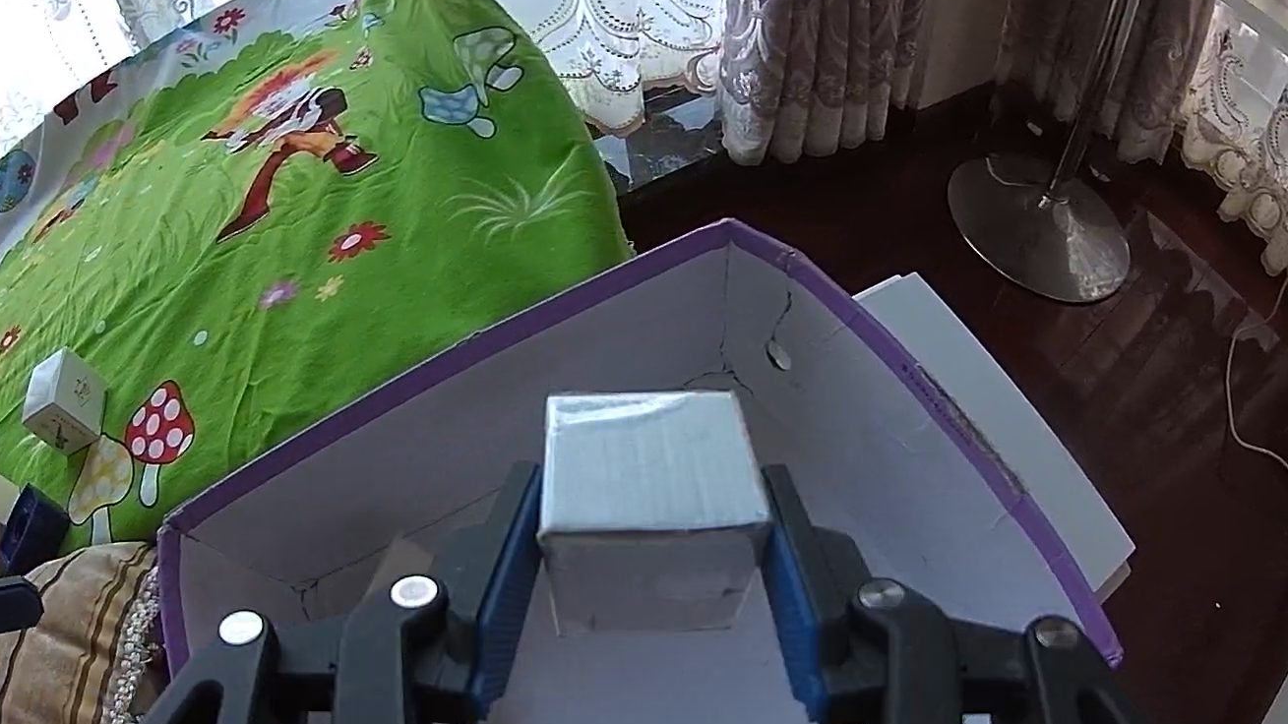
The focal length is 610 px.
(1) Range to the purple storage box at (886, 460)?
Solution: ~9.6 inches
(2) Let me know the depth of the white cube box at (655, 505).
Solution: ~3.9 inches
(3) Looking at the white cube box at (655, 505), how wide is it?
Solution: ~1.5 inches
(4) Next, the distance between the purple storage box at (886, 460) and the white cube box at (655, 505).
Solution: ~7.0 inches
